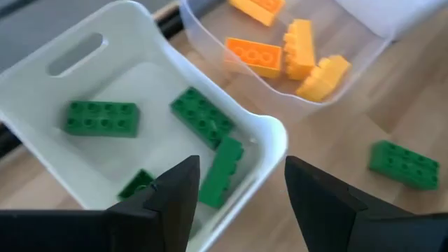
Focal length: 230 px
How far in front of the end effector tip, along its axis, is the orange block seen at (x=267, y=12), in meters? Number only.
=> 0.22
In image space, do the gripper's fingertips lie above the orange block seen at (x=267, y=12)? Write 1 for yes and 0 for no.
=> 0
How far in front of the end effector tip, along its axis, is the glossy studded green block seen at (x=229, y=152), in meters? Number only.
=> 0.10
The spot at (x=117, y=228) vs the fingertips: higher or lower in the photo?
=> lower
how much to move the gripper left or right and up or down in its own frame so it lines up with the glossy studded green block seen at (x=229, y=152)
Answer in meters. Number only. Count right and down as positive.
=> (-0.01, 0.04)
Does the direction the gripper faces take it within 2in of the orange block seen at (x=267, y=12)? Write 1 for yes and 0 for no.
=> 0
